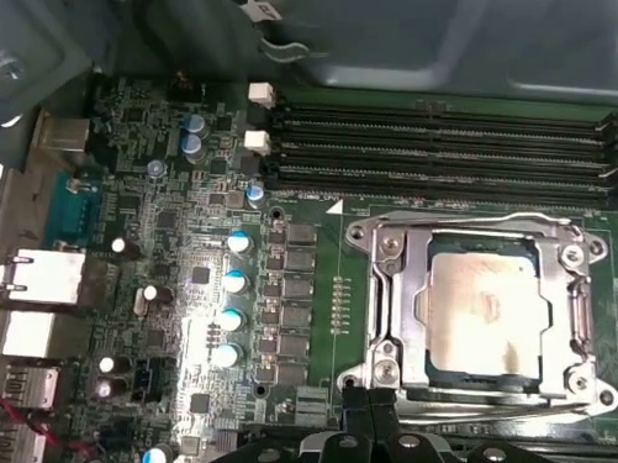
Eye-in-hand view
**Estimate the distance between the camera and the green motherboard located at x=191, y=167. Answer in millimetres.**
It's roughly 199 mm from the lens.

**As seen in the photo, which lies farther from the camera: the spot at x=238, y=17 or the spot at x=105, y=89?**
The spot at x=105, y=89 is deeper.

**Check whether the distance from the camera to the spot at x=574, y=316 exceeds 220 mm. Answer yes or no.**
no

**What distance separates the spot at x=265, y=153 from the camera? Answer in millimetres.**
I'd estimate 187 mm.

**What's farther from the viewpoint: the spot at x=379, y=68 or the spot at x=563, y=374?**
The spot at x=379, y=68.

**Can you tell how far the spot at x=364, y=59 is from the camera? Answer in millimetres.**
Estimated at 193 mm.

